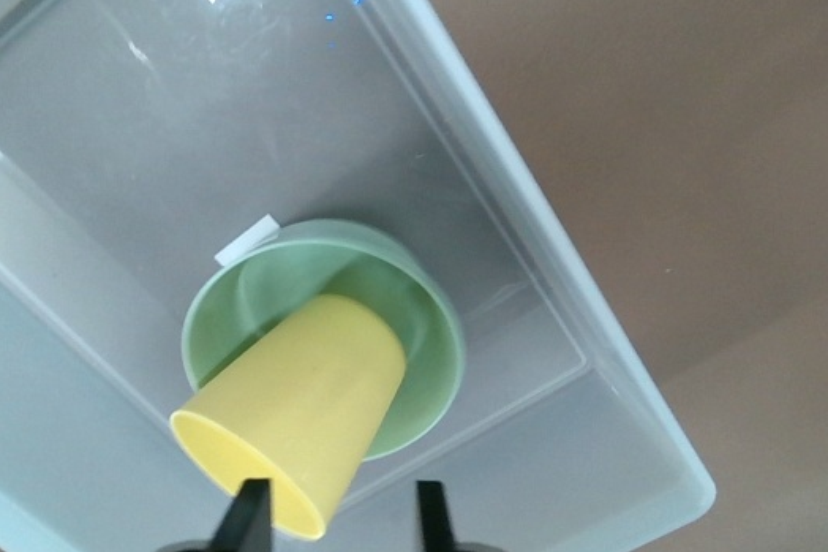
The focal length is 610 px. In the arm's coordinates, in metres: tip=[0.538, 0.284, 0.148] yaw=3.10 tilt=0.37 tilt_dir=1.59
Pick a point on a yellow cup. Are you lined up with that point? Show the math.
Yellow cup: pixel (301, 404)
Spot straight below the gripper: (349, 272)
Offset right in the image: about -0.018 m
Offset up in the image: about -0.018 m
Image right, in the arm's axes = (cos(yaw), sin(yaw)) = (cos(3.10), sin(3.10)) = (-0.999, 0.042)
Image up, in the arm's axes = (-sin(yaw), cos(yaw)) = (-0.042, -0.999)
Move = offset right * image right + offset up * image up = -0.018 * (-0.999, 0.042) + (-0.018) * (-0.042, -0.999) = (0.019, 0.017) m
Goal = tip + move = (0.538, 0.284) + (0.019, 0.017) = (0.557, 0.301) m
Length of the move = sqrt(0.019^2 + 0.017^2) = 0.025 m
Lined up (within 0.02 m)? 0.025 >= 0.02, so no
